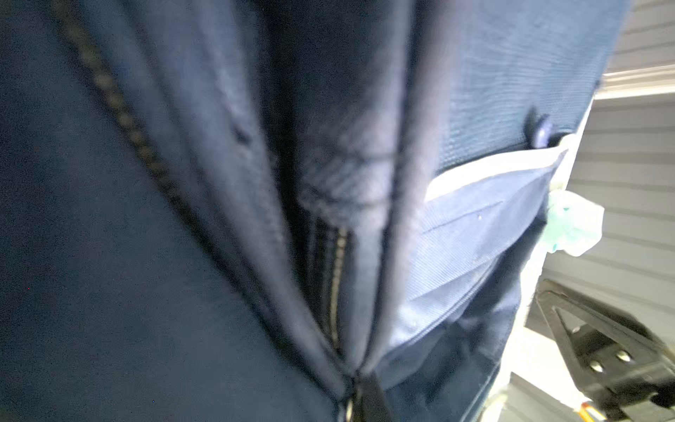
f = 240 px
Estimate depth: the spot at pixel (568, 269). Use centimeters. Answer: Roughly 57.5 centimeters
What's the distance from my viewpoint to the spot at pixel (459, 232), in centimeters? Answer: Roughly 9.9 centimeters
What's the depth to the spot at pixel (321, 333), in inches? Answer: Roughly 3.2 inches
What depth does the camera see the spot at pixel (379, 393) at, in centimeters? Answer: Roughly 6.4 centimeters
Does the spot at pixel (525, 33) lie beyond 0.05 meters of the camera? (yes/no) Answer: Yes
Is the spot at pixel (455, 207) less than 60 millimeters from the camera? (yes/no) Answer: No
